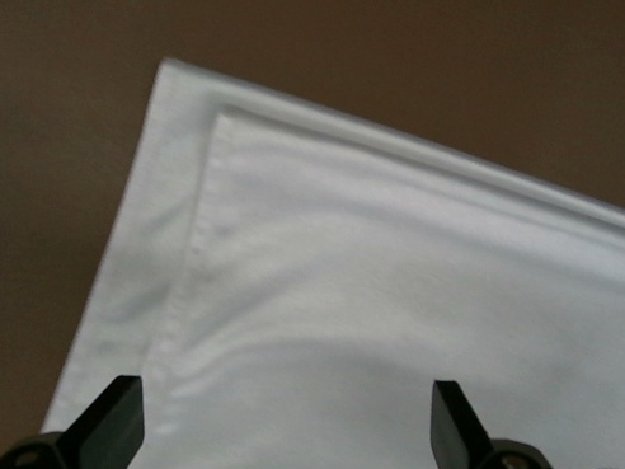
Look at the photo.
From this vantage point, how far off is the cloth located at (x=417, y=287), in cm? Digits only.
28.7

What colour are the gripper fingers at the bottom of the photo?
The gripper fingers are black.

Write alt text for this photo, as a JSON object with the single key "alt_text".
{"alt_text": "A corner of white hemmed fabric lying on a plain brown surface, with two dark gripper fingers at the bottom edge."}

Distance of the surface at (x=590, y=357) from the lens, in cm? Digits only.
29.0

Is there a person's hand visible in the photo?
No, none is visible.

